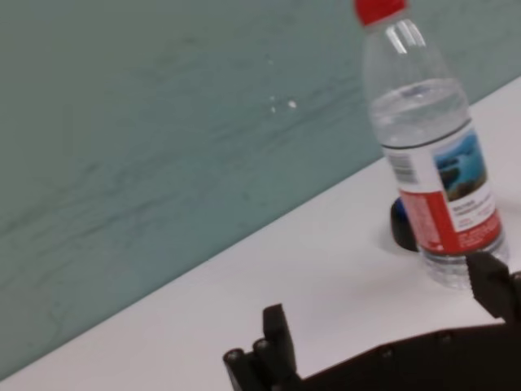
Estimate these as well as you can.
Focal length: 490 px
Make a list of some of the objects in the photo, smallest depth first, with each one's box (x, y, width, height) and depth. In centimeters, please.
clear plastic water bottle: [355, 0, 154, 288], 32.0 cm
small black round object: [391, 198, 27, 54], 45.0 cm

